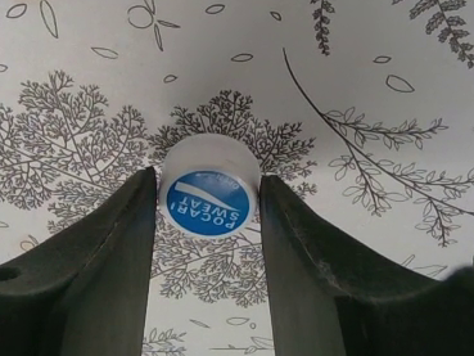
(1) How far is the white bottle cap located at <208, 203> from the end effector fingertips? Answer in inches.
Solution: The fingertips are 0.3in from the white bottle cap located at <208, 203>.
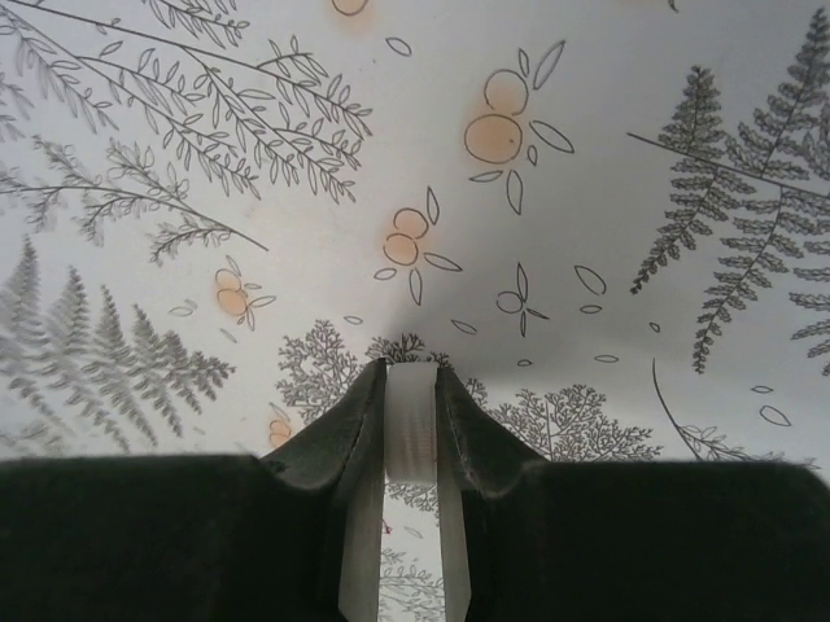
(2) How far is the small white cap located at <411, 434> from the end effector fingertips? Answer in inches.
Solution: The fingertips are 0.7in from the small white cap located at <411, 434>.
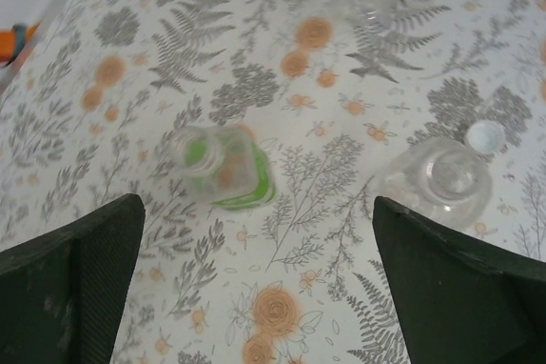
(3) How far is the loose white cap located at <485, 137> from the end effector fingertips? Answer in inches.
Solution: The fingertips are 11.2in from the loose white cap located at <485, 137>.
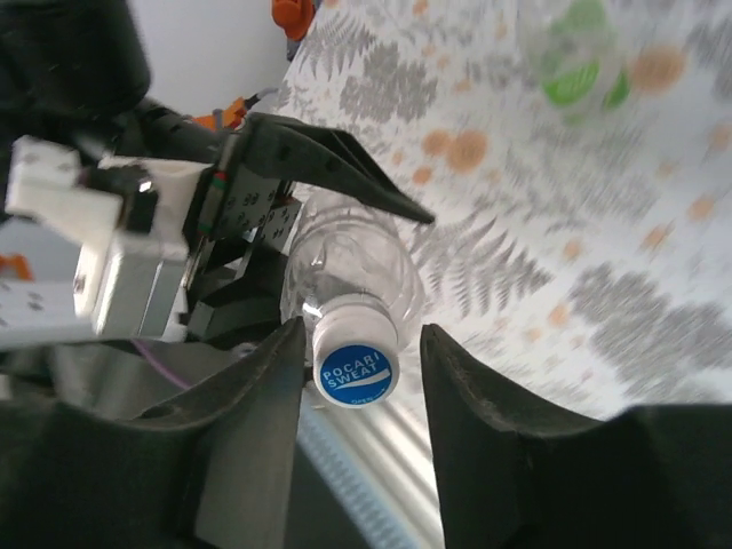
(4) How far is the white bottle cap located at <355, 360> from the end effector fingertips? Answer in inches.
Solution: The fingertips are 0.4in from the white bottle cap located at <355, 360>.
